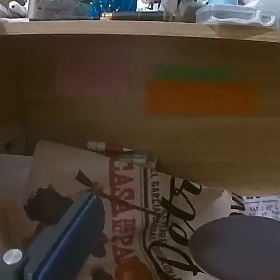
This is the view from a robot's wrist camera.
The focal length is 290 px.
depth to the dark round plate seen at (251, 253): 41 cm
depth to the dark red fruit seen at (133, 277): 36 cm
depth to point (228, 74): 50 cm
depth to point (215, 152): 54 cm
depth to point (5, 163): 46 cm
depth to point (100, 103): 54 cm
